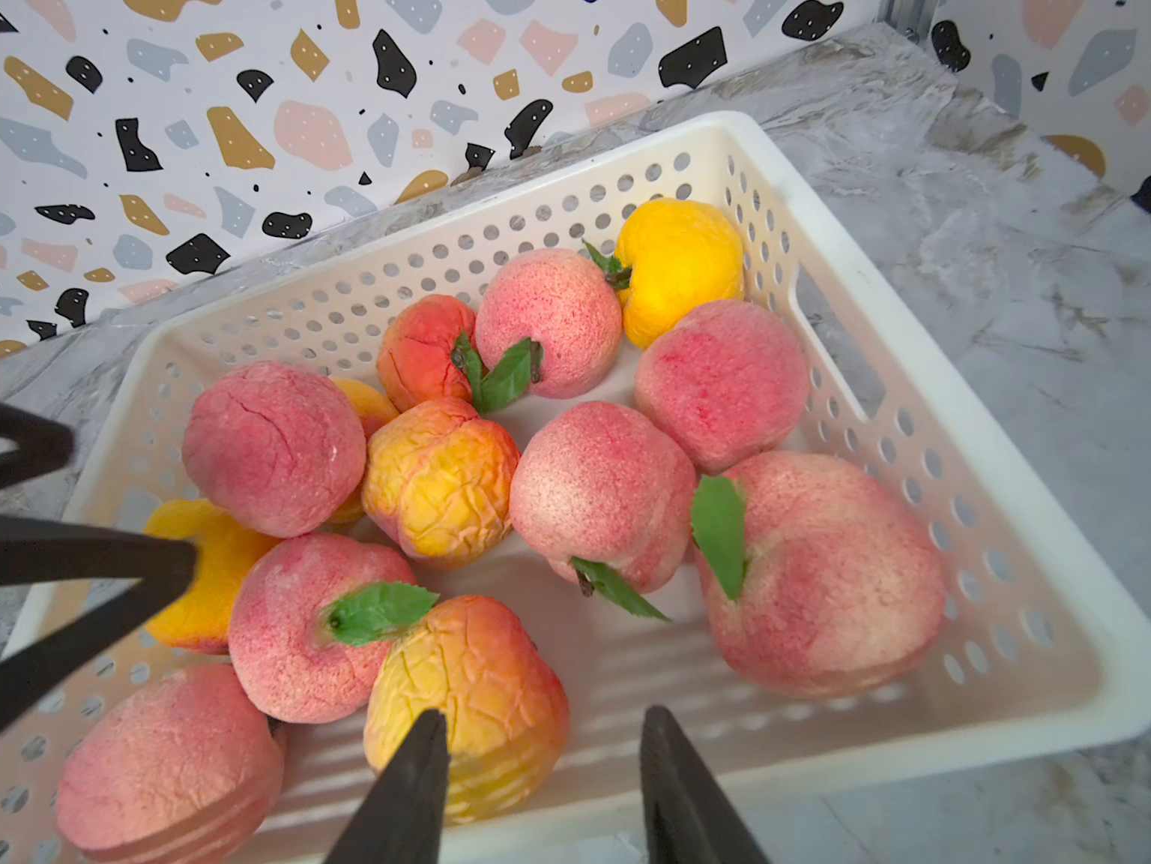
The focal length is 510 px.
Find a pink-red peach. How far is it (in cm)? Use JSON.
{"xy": [832, 620], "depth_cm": 14.2}
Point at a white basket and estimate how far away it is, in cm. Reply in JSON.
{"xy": [1041, 673], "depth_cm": 12.5}
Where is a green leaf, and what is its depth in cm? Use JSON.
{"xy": [716, 511], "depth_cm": 14.5}
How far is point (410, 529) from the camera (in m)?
0.204
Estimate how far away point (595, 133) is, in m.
0.424
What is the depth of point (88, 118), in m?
0.411
